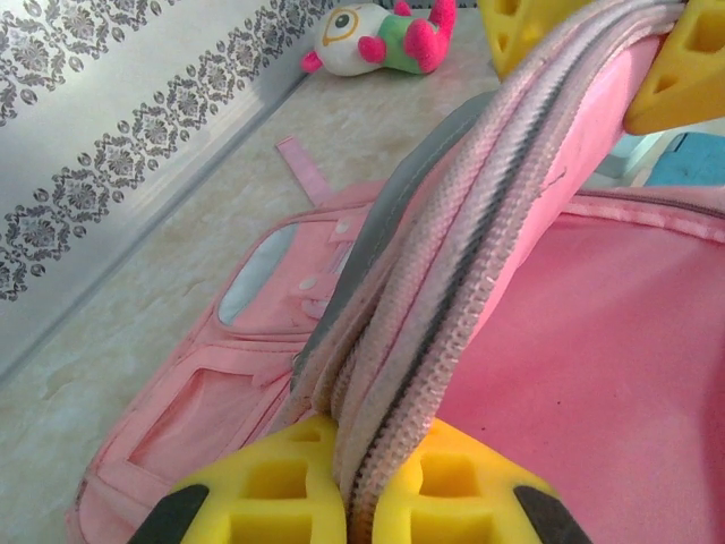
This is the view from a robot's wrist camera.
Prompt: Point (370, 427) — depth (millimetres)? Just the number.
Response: 66

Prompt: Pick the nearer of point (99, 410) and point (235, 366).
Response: point (235, 366)

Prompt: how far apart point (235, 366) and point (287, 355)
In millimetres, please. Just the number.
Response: 38

